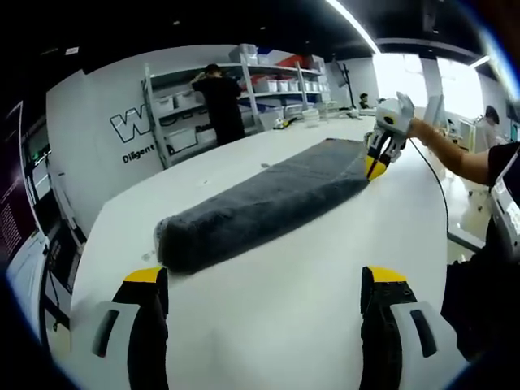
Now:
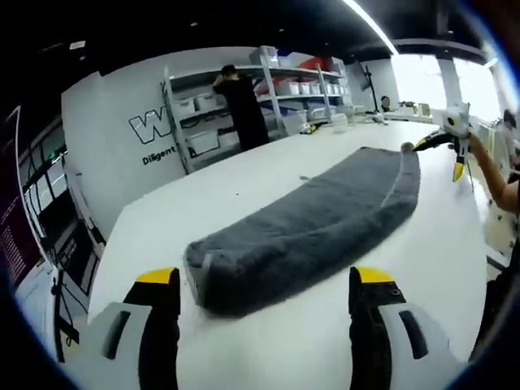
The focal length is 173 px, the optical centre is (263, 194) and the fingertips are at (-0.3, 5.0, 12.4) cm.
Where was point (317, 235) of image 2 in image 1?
[261, 204]
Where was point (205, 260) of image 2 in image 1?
[164, 222]
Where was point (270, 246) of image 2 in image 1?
[217, 211]
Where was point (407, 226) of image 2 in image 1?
[356, 201]
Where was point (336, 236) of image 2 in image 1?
[279, 205]
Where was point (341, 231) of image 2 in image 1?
[284, 201]
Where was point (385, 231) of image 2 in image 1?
[330, 203]
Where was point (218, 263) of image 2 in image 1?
[175, 223]
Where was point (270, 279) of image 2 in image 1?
[218, 238]
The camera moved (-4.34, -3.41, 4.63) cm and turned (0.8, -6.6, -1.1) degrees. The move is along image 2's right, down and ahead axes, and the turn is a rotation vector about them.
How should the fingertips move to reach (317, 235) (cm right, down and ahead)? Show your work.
Match in image 1: (261, 204)
Lens distortion: too large to triangulate
Depth by eye ≈ 21.4 cm
Right of the camera ≈ 7.1 cm
Down from the camera ≈ 5.3 cm
From the fingertips = (right, down, depth) - fingertips = (7.1, 5.3, 21.4) - (-0.3, 5.0, 12.4) = (7.4, 0.3, 9.0) cm
Between the fingers? no
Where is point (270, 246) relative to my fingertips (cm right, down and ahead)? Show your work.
Match in image 1: (217, 211)
Lens distortion: small
Corrected for the turn = (217, 211) rotated by (-0.8, 6.6, 1.1) degrees = (237, 212)
Disparity in y = 212 - 246 = -34 px
Pixels from centre = 212 - 194 = 18 px
Depth = (focal length × move down - pixels from centre × move ahead) / disparity = (173 × (-3.41) - 18 × 4.63) / (-34) = (-589.93 - 83.34) / (-34) = -673.27 / (-34) = 19.8 cm
Right of the camera = (x - centre x) × depth / focal length = (270 - 263) × 19.8 / 173 = 0.8 cm
Down from the camera = (y - centre y) × depth / focal length = (246 - 194) × 19.8 / 173 = 6.0 cm
From the fingertips = (right, down, depth) - fingertips = (0.8, 6.0, 19.8) - (-0.3, 5.0, 12.4) = (1.1, 1.0, 7.4) cm
Between the fingers? no
